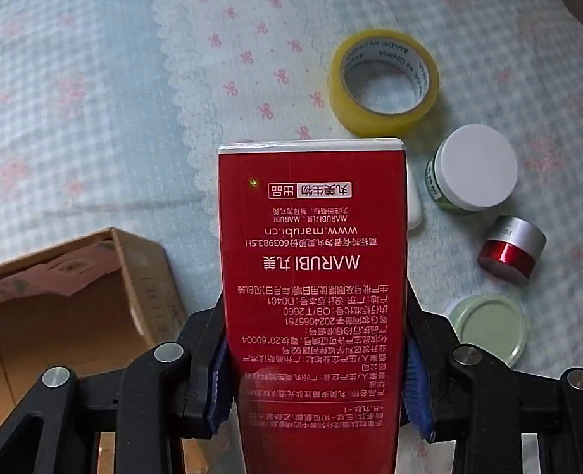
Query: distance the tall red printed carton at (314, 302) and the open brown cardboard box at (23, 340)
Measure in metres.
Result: Approx. 0.365 metres
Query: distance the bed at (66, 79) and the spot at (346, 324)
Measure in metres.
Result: Approx. 0.407 metres
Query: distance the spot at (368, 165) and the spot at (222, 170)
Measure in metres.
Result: Approx. 0.031 metres
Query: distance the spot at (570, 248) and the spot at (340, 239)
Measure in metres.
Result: Approx. 0.353 metres
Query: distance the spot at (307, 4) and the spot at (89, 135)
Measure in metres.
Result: Approx. 0.258 metres
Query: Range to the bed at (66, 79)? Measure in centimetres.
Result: Approx. 34.3 centimetres
